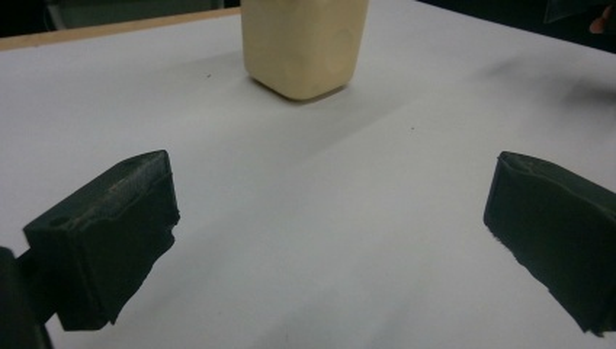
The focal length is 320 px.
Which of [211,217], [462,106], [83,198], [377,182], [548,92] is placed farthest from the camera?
[548,92]

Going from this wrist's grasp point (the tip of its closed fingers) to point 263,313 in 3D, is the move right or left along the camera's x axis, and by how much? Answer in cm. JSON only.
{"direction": "left", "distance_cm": 2.8}

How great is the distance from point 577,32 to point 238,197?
0.63 m

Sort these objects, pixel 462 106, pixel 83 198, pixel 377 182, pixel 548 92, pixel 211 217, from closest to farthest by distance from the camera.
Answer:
pixel 83 198, pixel 211 217, pixel 377 182, pixel 462 106, pixel 548 92

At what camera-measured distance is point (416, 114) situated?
0.888 feet

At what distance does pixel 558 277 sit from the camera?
0.07 meters

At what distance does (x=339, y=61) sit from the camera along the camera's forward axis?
25.6 cm

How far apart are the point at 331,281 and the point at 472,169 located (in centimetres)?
13.9

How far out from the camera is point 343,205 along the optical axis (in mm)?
180

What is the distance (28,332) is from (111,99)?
9.38 inches

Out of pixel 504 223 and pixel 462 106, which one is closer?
pixel 504 223

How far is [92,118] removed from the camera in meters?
0.22

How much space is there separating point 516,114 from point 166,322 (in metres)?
0.32

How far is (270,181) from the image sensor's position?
0.19 m

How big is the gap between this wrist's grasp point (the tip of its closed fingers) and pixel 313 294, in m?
0.05

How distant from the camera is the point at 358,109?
26.6 cm

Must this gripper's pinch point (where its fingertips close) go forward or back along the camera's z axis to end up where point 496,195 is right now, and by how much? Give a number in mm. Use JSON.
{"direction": "back", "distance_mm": 32}

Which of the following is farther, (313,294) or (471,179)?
(471,179)

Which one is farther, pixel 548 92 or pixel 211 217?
pixel 548 92

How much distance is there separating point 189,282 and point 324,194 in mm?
86

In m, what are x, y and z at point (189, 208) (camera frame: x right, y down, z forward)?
(-0.062, 0.018, 0.166)

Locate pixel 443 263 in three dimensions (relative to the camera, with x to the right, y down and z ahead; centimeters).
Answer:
(6.8, 4.5, 15.6)

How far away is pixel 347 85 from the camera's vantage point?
300 mm

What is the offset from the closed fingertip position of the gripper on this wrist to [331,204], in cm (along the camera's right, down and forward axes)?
(0.4, 1.1, 6.7)

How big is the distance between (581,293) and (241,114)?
0.721ft

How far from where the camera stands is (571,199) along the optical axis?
0.208ft

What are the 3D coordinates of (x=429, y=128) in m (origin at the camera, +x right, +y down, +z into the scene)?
(0.100, -0.037, 0.255)
